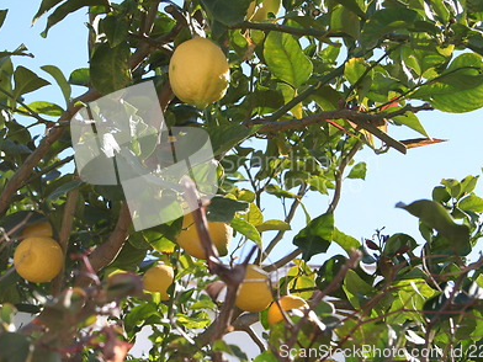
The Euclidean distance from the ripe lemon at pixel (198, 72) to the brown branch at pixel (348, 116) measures 0.20 metres.
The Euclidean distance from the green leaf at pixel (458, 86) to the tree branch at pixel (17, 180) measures 0.55 metres.
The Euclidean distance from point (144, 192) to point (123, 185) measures 0.03 metres.
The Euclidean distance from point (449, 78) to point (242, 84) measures 0.41 metres.
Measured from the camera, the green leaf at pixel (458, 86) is 1.35 metres away.
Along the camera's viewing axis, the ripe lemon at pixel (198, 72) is 1.26 metres out.
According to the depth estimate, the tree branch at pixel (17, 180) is 1.43 metres from the camera.
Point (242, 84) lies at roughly 1.68 metres from the camera.
